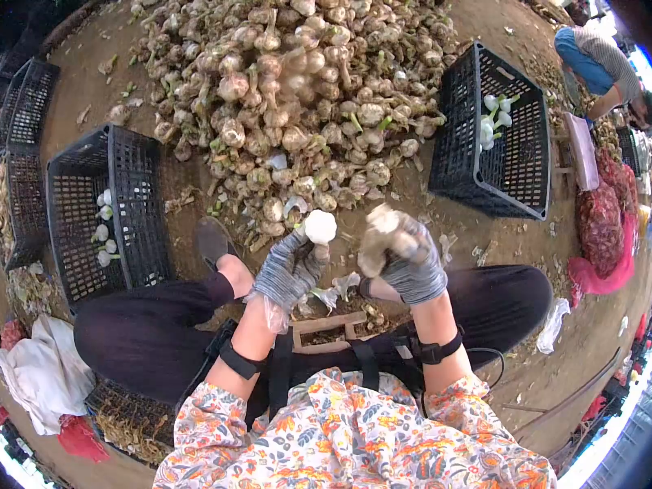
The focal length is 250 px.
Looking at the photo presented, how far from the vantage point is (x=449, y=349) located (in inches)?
11.98

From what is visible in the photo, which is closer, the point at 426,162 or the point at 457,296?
the point at 457,296

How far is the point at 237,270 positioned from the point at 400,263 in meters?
0.408

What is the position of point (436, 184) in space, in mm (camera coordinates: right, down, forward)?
(315, -171, 649)

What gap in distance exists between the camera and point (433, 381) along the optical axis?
316 mm

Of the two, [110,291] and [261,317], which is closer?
[261,317]

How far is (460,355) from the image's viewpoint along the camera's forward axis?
11.93 inches

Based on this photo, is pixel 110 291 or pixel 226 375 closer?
pixel 226 375

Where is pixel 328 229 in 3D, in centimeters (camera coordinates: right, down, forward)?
(0.3, -2.0, 33.3)

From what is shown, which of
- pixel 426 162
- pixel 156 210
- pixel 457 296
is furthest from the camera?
pixel 426 162

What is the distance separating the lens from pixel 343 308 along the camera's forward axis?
67.6cm

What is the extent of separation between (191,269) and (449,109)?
34.84 inches

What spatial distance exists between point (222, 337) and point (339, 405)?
191 millimetres

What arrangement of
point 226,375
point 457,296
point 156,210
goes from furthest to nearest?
point 156,210 → point 457,296 → point 226,375

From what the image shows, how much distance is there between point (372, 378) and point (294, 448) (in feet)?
0.626

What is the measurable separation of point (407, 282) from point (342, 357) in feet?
1.141

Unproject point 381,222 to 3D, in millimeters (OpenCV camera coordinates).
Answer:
(52, -21, 232)

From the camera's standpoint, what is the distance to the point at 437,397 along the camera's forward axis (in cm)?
30.7

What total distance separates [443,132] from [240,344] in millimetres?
728

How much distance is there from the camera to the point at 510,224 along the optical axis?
0.718 metres

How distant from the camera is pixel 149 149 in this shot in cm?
53.6

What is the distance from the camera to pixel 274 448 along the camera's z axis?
193 millimetres

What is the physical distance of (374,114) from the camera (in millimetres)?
507
